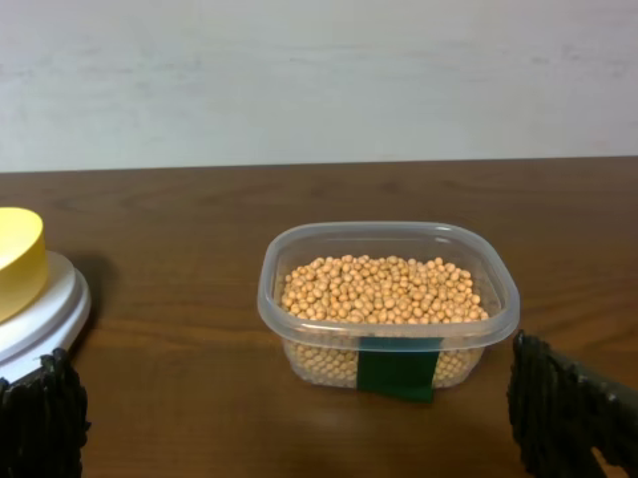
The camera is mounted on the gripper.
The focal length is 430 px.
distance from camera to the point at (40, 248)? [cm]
30.8 cm
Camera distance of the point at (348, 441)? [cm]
26.3 cm
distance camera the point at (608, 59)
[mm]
555 mm
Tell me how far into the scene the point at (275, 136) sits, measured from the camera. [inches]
23.4 in
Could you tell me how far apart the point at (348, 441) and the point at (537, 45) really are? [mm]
519 mm
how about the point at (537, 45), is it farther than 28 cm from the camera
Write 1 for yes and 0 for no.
1
